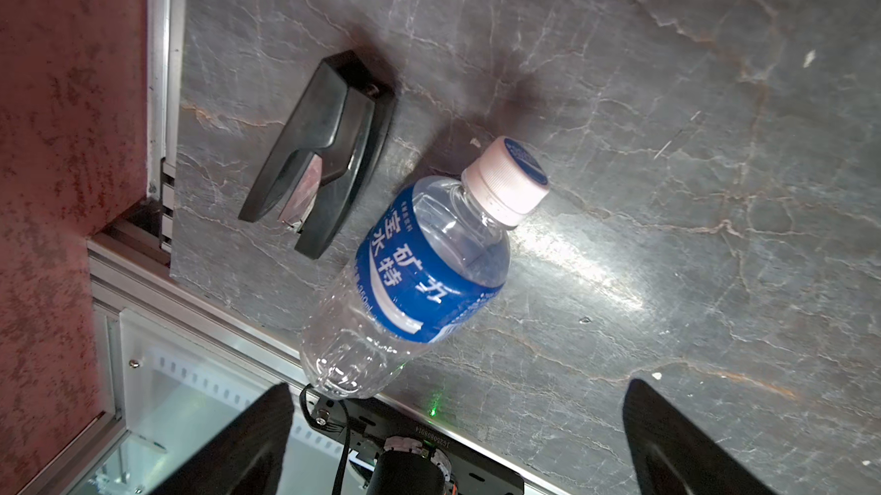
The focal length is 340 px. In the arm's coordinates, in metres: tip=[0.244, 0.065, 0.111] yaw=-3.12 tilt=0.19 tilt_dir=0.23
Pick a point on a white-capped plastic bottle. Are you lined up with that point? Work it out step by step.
White-capped plastic bottle: at (426, 270)
Going straight down, the gripper lands at: (478, 283)
Offset right in the image: about -0.020 m
Offset up in the image: about 0.007 m
Image right, in the arm's axes = (cos(yaw), sin(yaw)) = (cos(-3.12), sin(-3.12)) = (-1.000, -0.022)
Image up, in the arm's axes = (-sin(yaw), cos(yaw)) = (0.022, -1.000)
Move = offset right * image right + offset up * image up = -0.020 * (-1.000, -0.022) + 0.007 * (0.022, -1.000) = (0.020, -0.007) m
New position = tip + move = (0.244, 0.065) + (0.020, -0.007) = (0.264, 0.058) m
Length of the move = sqrt(0.020^2 + (-0.007)^2) = 0.021 m
Lined up (within 0.02 m)? 0.021 >= 0.02, so no
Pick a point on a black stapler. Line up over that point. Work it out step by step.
Black stapler: at (326, 150)
Going straight down, the gripper lands at: (478, 283)
Offset right in the image: about -0.075 m
Offset up in the image: about 0.038 m
Image right, in the arm's axes = (cos(yaw), sin(yaw)) = (cos(-3.12), sin(-3.12)) = (-1.000, -0.022)
Image up, in the arm's axes = (-sin(yaw), cos(yaw)) = (0.022, -1.000)
Move = offset right * image right + offset up * image up = -0.075 * (-1.000, -0.022) + 0.038 * (0.022, -1.000) = (0.076, -0.036) m
New position = tip + move = (0.244, 0.065) + (0.076, -0.036) = (0.320, 0.029) m
Length of the move = sqrt(0.076^2 + (-0.036)^2) = 0.084 m
Lined up before moving (within 0.02 m)? 0.084 >= 0.02, so no
